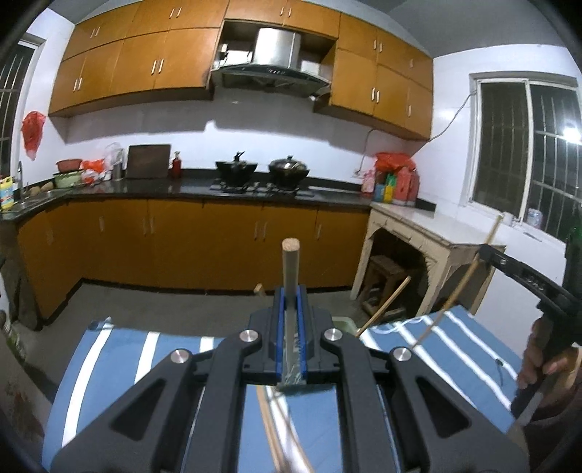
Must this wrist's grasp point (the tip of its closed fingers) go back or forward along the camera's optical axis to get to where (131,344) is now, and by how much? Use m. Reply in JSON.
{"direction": "forward", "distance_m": 0.235}

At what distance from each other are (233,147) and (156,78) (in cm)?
91.0

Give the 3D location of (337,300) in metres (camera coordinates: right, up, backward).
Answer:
(0.384, -0.510, -1.734)

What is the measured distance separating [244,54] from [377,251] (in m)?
2.07

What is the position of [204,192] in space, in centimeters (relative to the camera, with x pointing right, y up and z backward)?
(-55.2, 28.9, -133.8)

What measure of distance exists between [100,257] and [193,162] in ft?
3.66

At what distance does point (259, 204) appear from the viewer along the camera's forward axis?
1.42 meters

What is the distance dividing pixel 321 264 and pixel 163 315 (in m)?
1.22

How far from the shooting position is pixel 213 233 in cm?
141.3

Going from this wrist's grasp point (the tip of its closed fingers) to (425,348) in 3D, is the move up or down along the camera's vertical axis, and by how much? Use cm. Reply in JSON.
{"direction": "down", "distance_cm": 27.6}

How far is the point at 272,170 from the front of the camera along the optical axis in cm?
162.9

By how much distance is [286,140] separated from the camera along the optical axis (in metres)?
1.85

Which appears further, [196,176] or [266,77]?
[196,176]

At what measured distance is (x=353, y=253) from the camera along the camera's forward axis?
1729mm

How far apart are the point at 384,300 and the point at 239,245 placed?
41.98 inches

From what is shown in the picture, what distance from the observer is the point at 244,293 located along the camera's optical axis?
167.9cm

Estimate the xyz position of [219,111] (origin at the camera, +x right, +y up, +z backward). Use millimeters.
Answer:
(-607, 1072, -1620)

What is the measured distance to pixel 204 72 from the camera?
3.823 feet

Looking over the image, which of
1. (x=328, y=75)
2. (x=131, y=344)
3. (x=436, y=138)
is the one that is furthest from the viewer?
(x=436, y=138)

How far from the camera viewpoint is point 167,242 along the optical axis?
53.16 inches

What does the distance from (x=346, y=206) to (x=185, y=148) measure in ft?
4.62

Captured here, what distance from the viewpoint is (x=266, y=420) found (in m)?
0.29

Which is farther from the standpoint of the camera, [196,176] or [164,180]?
[196,176]

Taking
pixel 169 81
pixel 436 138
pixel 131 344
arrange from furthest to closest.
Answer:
pixel 436 138 > pixel 169 81 > pixel 131 344

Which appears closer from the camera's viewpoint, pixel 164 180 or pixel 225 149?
pixel 164 180

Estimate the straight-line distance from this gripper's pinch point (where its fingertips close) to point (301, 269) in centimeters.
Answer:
156.3

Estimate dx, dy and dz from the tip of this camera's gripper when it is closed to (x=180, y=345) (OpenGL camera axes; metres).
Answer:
(-0.243, -0.207, -0.282)
